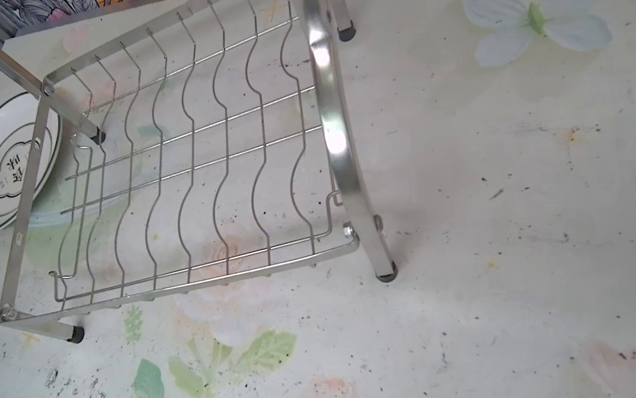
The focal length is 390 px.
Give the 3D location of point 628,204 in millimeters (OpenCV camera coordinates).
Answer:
(195, 6, 277)

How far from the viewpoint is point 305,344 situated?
292mm

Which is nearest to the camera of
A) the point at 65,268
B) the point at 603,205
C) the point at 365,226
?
the point at 365,226

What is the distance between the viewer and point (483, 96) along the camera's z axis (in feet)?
1.11

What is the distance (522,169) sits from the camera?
305mm

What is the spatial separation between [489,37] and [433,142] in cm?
9.7

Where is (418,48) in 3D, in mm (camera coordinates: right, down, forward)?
(85, -120, 376)

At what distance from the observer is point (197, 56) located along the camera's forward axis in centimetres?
46.6

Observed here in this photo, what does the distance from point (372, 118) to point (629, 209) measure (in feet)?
0.61

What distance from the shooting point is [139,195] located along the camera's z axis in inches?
16.02

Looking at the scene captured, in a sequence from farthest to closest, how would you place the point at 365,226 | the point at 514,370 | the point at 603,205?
the point at 603,205, the point at 514,370, the point at 365,226

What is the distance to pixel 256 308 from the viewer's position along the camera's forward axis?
1.032 ft

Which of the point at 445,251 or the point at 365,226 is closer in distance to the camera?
the point at 365,226

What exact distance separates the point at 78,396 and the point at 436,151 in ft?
1.25

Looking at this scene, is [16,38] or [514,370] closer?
[514,370]

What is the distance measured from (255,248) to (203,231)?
61mm

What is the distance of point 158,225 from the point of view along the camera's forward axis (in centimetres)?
38.1

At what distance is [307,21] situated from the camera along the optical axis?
19.6 centimetres

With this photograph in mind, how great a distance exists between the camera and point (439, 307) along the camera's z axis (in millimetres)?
279

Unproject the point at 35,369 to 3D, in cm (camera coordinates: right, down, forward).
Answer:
(-29.2, 16.4, 35.3)

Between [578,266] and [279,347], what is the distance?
208 mm

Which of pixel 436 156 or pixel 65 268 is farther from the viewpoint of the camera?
pixel 65 268

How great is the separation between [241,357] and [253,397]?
0.102ft
